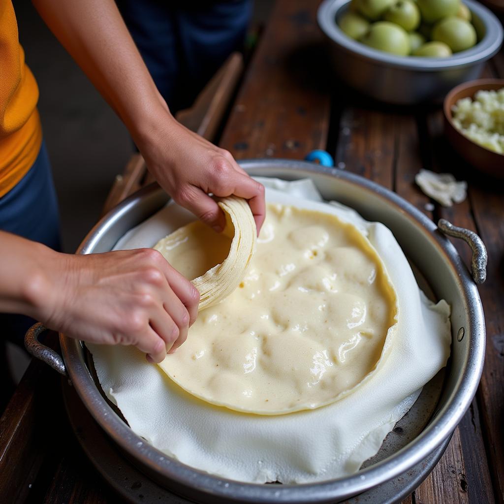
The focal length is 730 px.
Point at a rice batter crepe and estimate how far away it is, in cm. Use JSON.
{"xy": [282, 313], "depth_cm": 65.2}
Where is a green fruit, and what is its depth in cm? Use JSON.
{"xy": [387, 38], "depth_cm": 98.6}
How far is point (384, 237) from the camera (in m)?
0.709
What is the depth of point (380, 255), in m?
0.696
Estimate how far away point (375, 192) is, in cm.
75.7
